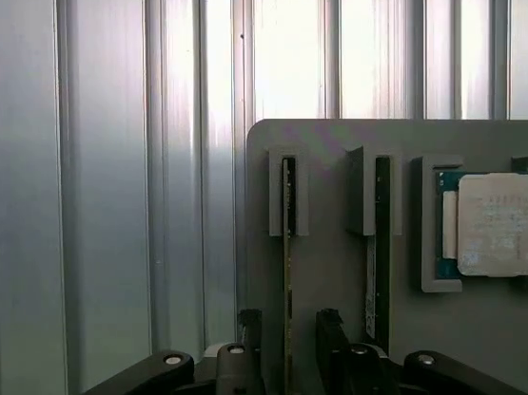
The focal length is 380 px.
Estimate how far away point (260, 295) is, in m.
0.169
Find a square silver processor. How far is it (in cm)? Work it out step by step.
Pixel: (504, 211)
Edges: (505, 174), (505, 276)
Span in pixels = 276 - 174 = 102 px
Real span: about 4.3 cm
Distance = focal length * real span / span in pixels = 380 * 4.3 / 102 = 16.0 cm
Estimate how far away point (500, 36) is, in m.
0.174
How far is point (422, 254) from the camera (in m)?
0.158
